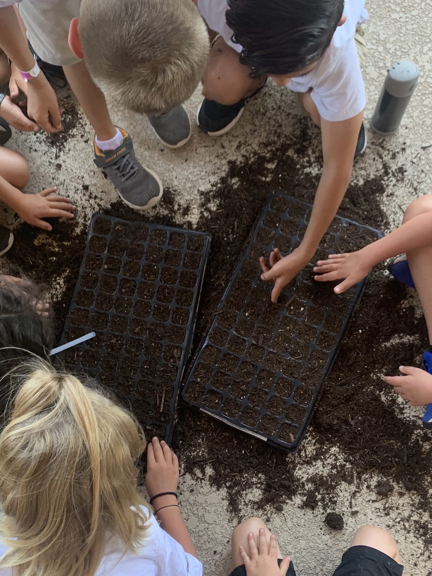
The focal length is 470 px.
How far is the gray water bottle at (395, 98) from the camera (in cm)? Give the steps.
Edge pixels: (408, 60), (380, 134)
Actual size ≈ 17.5 cm
Size in pixels = sqrt((408 - 380)^2 + (134 - 60)^2) = 79 px
Distance = focal length * actual size / size in pixels = 470 * 17.5 / 79 = 104.1 cm
